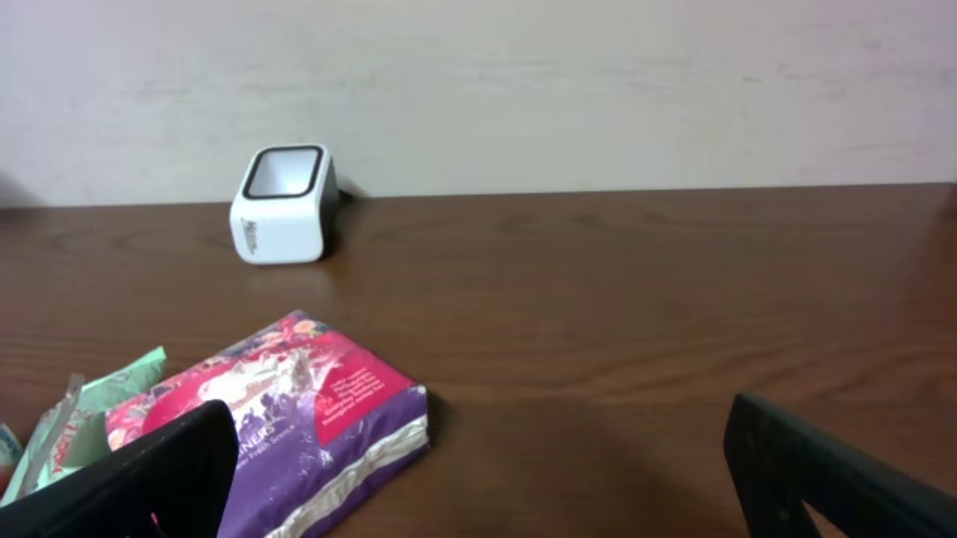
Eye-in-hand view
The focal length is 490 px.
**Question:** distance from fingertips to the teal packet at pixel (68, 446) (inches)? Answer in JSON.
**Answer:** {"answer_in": 10.4}

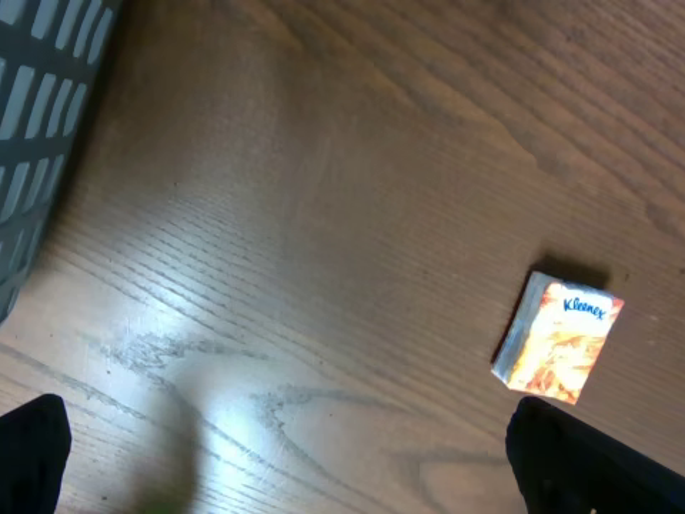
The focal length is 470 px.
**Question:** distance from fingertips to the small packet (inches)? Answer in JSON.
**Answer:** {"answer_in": 10.0}

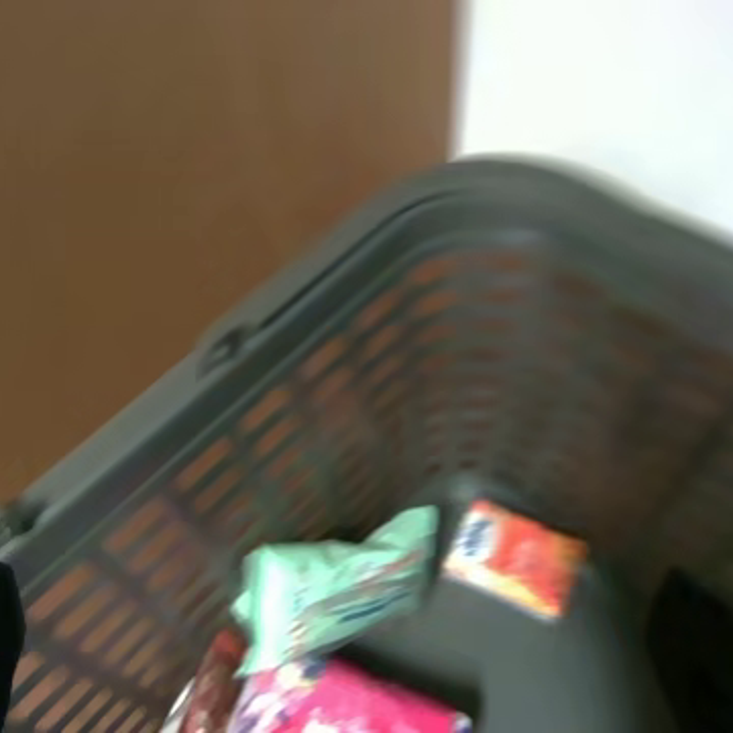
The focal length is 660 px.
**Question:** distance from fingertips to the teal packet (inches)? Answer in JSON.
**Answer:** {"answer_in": 11.0}

